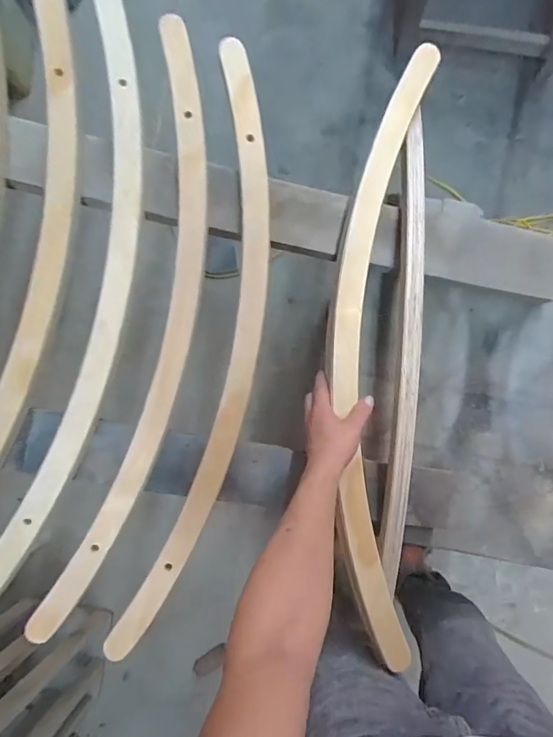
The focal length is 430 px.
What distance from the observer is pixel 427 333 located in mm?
724

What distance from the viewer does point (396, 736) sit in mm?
437

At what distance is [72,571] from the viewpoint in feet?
1.962

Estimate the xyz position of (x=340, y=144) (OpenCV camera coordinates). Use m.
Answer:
(0.206, -0.701, 1.405)

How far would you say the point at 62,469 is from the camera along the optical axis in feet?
1.991

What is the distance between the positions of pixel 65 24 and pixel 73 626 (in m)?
1.329

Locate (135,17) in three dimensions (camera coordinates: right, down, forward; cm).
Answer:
(-38.7, -96.6, 128.1)

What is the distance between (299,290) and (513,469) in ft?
2.634

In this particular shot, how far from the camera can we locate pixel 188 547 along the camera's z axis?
60.0 cm

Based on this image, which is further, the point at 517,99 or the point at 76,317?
the point at 517,99

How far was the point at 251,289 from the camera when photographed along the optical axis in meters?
0.631

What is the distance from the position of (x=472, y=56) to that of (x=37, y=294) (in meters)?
1.350

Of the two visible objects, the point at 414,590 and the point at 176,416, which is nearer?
the point at 176,416

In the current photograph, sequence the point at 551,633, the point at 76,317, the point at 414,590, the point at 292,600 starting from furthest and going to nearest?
1. the point at 551,633
2. the point at 414,590
3. the point at 76,317
4. the point at 292,600

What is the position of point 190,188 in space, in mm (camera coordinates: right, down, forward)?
(-119, -250, 630)

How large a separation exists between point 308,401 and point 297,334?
727 mm

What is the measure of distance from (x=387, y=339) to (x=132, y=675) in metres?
1.283

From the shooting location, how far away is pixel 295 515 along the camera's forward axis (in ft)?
1.543

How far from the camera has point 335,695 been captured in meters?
0.533

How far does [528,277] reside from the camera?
2.263ft

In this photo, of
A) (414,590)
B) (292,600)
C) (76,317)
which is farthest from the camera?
(414,590)

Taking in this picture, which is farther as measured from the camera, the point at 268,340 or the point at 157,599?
the point at 268,340

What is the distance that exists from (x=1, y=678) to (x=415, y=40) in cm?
202.6
